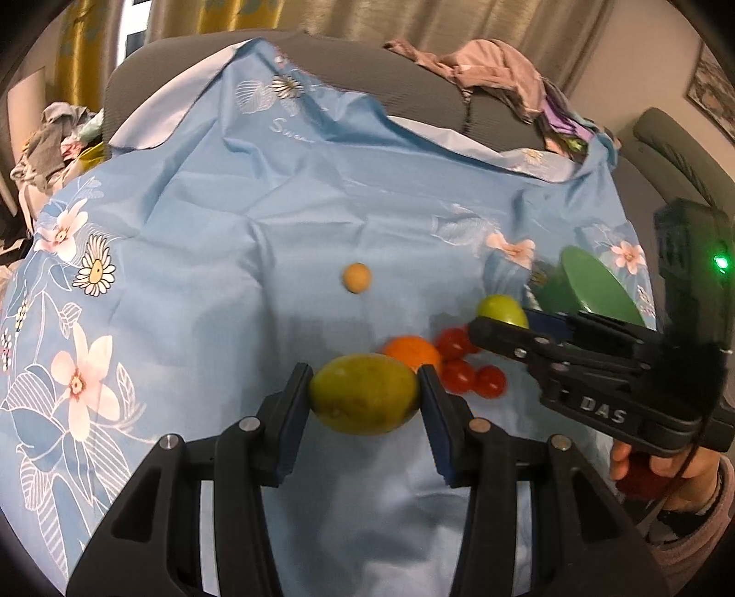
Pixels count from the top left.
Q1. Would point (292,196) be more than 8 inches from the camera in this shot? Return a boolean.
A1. true

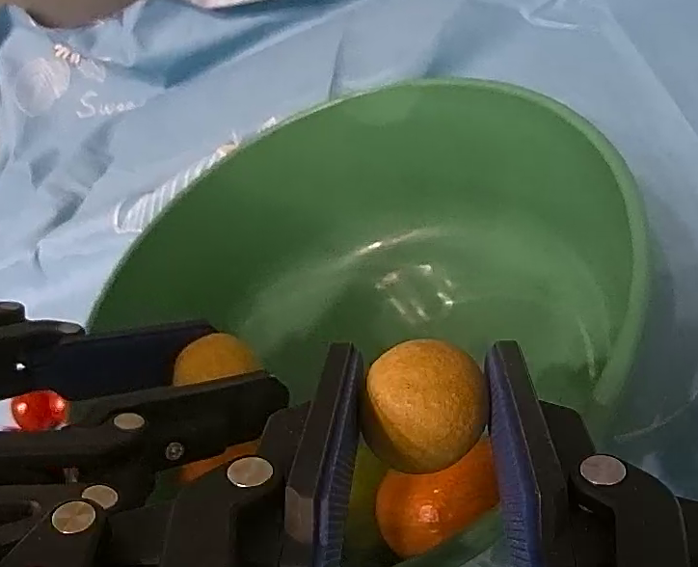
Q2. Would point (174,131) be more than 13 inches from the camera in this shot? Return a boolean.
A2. true

